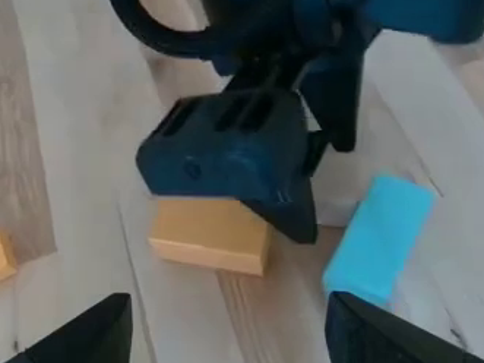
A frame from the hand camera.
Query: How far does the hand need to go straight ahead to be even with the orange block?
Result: Roughly 0.130 m.
